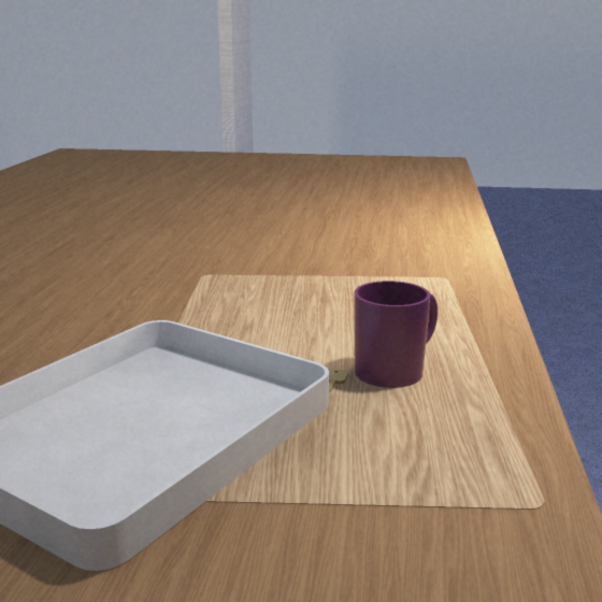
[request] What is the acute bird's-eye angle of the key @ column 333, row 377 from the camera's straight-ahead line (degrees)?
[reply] 14
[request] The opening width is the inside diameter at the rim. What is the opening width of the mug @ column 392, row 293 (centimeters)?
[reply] 7
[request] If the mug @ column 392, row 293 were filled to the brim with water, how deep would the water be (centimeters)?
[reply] 8
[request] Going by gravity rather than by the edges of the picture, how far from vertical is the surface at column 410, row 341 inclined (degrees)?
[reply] 2
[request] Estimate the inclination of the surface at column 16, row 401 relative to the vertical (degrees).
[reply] 0
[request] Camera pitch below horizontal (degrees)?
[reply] 21
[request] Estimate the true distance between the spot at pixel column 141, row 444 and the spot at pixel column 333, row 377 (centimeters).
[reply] 22
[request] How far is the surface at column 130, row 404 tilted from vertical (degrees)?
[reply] 90
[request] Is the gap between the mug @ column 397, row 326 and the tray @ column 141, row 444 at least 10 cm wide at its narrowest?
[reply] Nope.
